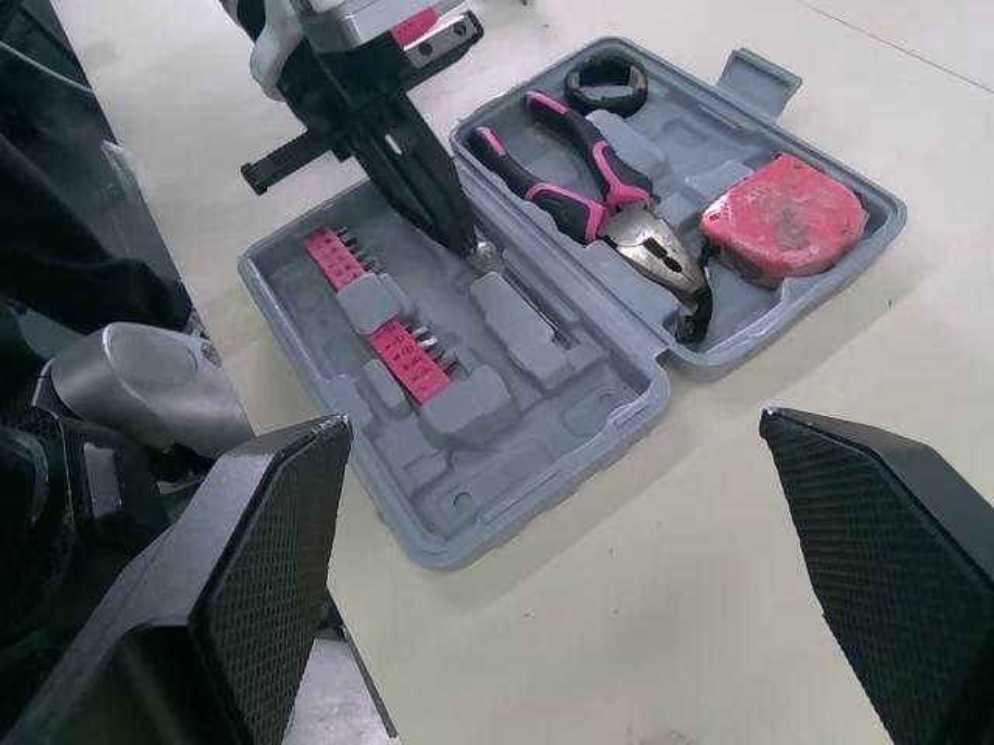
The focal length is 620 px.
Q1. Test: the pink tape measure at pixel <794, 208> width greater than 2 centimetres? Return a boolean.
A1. True

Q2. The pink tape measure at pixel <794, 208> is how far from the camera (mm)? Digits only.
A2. 262

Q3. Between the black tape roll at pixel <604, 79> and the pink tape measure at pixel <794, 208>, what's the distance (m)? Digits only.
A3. 0.144

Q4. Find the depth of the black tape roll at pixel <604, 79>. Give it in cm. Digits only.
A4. 34.6

